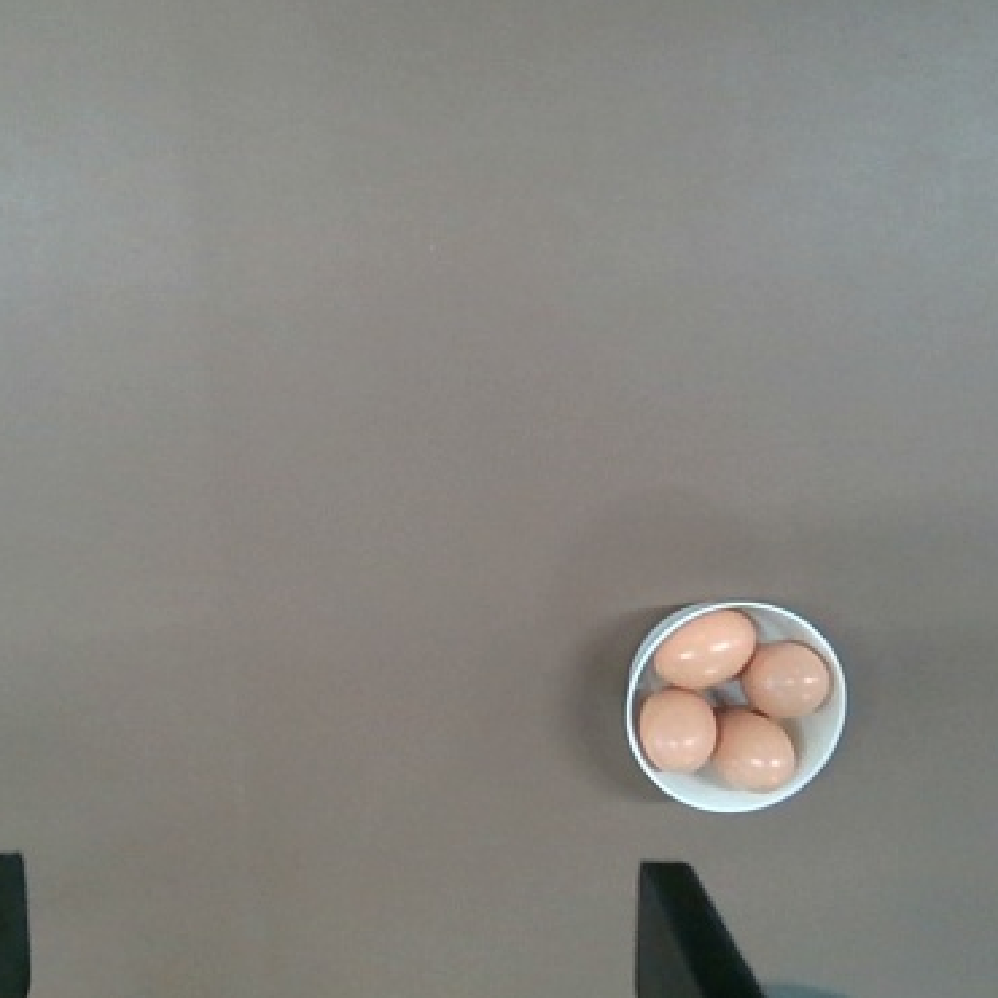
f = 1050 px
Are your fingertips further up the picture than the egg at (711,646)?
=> No.
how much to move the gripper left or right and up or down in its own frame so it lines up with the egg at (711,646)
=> 0.175 meters to the right / 0.062 meters down.
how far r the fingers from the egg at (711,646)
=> 0.429 meters.
